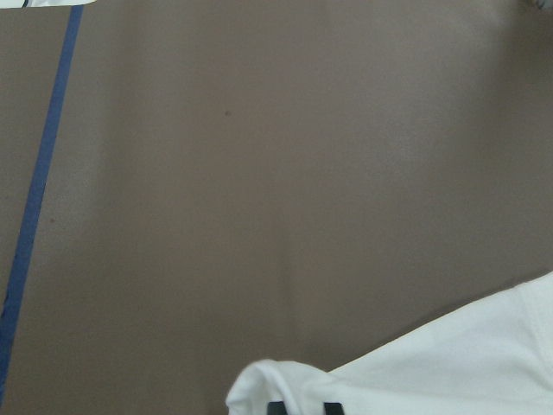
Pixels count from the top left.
lens-to-spot at [28, 196] distance	25.4 cm
more distant: the spot at [371, 43] or the spot at [283, 154]	the spot at [371, 43]
depth at the spot at [199, 200]	25.4 cm
which nearer the spot at [251, 55] vs the spot at [35, 235]	the spot at [35, 235]
sensor-to-spot at [169, 136] distance	27.4 cm
range the spot at [251, 55] to the spot at [169, 136]	9.1 cm
